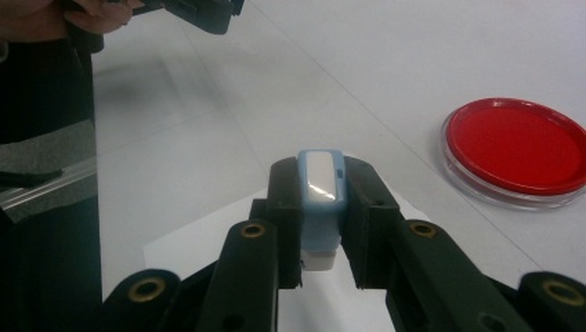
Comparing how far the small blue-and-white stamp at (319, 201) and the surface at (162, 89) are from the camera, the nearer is the small blue-and-white stamp at (319, 201).
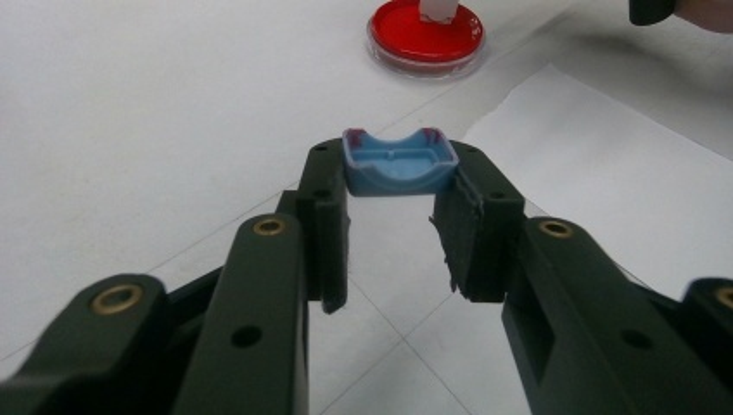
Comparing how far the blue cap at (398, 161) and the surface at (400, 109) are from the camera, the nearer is the blue cap at (398, 161).
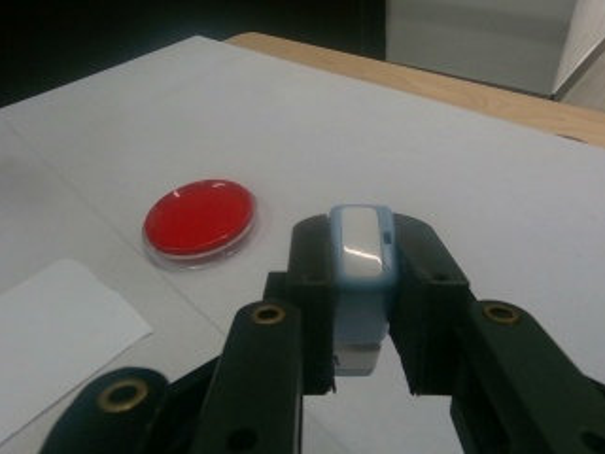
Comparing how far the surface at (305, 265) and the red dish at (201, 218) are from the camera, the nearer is the surface at (305, 265).
